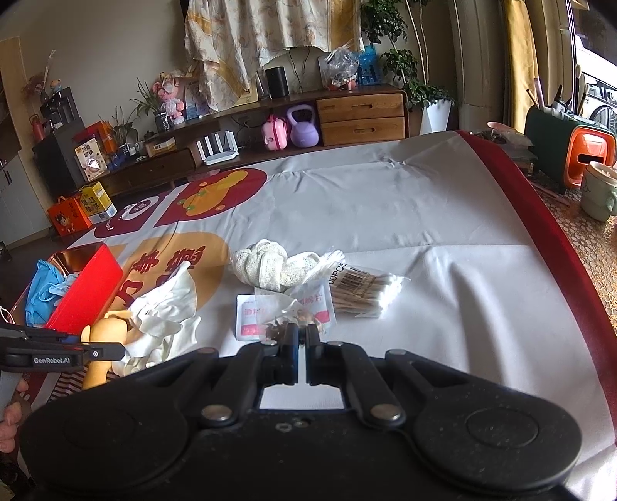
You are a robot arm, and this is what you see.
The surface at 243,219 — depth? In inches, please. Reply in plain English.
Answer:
The z-distance from the camera to the surface at 243,219 is 17.7 inches.
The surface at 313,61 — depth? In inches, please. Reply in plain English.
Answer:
The z-distance from the camera to the surface at 313,61 is 61.1 inches.
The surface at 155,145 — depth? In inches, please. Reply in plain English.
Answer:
The z-distance from the camera to the surface at 155,145 is 65.7 inches.
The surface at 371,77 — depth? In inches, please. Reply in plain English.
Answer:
The z-distance from the camera to the surface at 371,77 is 60.0 inches.
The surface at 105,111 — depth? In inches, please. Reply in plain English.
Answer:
The z-distance from the camera to the surface at 105,111 is 67.6 inches.
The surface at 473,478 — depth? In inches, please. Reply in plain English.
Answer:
The z-distance from the camera to the surface at 473,478 is 1.2 inches.
